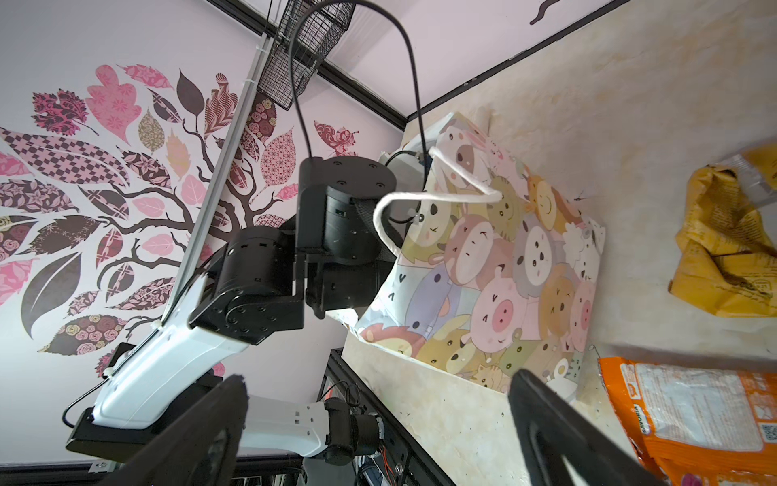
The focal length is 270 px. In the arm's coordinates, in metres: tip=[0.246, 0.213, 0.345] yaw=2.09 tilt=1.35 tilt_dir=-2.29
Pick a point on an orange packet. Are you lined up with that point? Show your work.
Orange packet: pixel (697, 417)
Going straight down, the gripper lands at: (666, 436)
Error right in the picture ≈ 0.026 m
Error up in the picture ≈ 0.009 m
Picture right, in the arm's axes = (cos(yaw), sin(yaw)) = (cos(2.09), sin(2.09)) = (-0.496, 0.868)
Picture up, in the arm's axes = (-sin(yaw), cos(yaw)) = (-0.868, -0.496)
Move = error right * picture right + error up * picture up = 0.026 * (-0.496, 0.868) + 0.009 * (-0.868, -0.496) = (-0.021, 0.018) m
New position = tip + move = (0.246, 0.213) + (-0.021, 0.018) = (0.225, 0.231) m
Distance to move = sqrt((-0.021)^2 + 0.018^2) = 0.028 m
Lined up (within 0.02 m)? 0.028 >= 0.02, so no
